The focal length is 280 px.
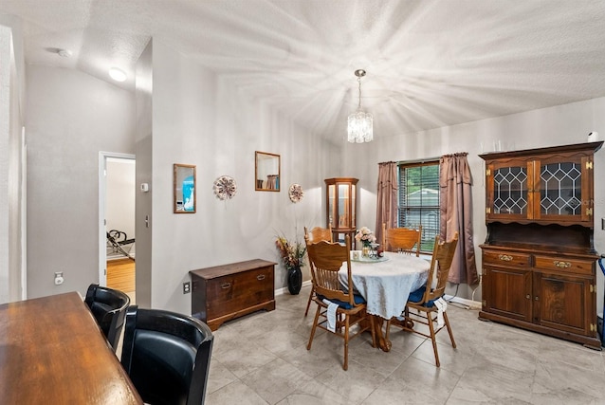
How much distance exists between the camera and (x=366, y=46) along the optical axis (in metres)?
2.57

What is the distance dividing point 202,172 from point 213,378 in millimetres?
2191

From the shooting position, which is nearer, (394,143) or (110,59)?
(110,59)

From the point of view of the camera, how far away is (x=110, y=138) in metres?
4.07

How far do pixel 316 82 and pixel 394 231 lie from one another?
2183 mm

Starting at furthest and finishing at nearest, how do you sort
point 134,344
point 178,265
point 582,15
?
point 178,265
point 582,15
point 134,344

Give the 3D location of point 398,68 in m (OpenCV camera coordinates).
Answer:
(0.99, -1.37, 2.84)

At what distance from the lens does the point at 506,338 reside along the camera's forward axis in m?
2.84

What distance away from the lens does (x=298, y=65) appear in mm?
3058

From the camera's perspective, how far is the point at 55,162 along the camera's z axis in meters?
3.67

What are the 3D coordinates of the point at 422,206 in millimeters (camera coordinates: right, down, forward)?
(1884, 59, 4360)

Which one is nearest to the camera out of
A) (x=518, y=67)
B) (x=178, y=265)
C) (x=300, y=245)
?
(x=518, y=67)

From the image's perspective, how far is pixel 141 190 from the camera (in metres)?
3.29

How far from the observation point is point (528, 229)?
336 cm

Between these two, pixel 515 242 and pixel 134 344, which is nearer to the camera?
pixel 134 344

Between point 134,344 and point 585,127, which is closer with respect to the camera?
point 134,344

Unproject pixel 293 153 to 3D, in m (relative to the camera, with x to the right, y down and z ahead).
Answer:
(-0.15, -0.81, 4.52)

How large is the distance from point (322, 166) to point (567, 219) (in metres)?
3.34

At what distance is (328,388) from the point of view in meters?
2.07

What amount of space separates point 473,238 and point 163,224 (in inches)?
154

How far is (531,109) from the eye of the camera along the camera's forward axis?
3319 millimetres

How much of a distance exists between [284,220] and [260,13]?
2.77 meters

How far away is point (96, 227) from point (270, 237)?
248 cm
